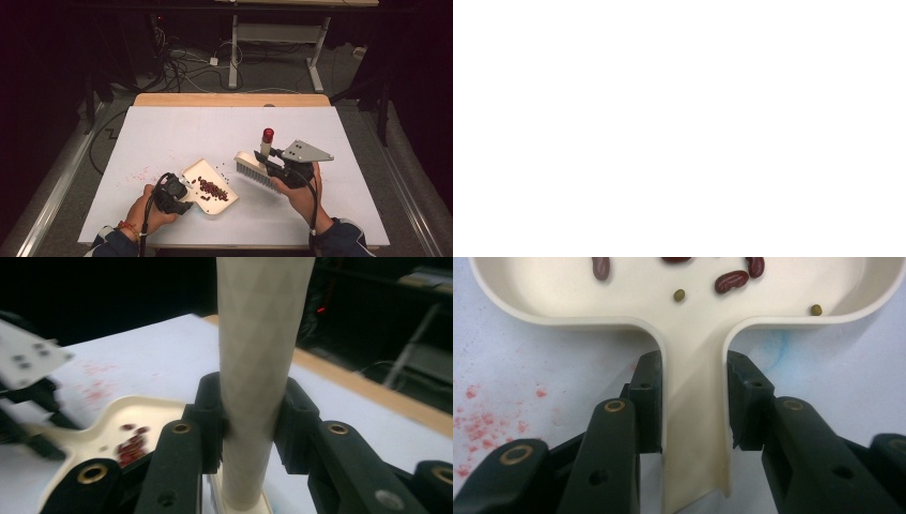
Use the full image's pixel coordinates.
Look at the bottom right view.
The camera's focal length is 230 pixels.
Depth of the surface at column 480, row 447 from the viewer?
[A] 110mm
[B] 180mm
[A]
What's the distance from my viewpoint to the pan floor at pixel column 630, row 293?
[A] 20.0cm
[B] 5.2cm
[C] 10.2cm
[C]
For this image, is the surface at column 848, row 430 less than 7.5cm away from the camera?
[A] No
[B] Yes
[A]
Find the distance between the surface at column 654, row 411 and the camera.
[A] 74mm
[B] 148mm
[A]
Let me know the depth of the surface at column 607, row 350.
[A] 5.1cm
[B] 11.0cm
[B]
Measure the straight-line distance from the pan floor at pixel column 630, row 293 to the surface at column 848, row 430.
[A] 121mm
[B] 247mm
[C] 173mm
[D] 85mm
[A]
